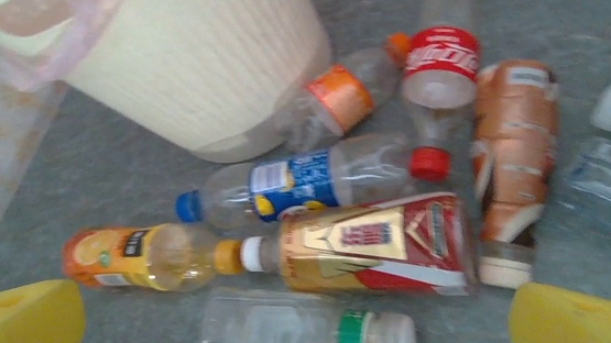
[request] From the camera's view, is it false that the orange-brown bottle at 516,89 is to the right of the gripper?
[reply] no
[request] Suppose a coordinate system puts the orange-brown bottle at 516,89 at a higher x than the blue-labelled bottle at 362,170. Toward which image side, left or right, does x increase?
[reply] right
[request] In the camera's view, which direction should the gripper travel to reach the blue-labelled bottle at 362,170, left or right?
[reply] right
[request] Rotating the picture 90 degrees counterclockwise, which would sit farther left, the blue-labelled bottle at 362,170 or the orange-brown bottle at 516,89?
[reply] the orange-brown bottle
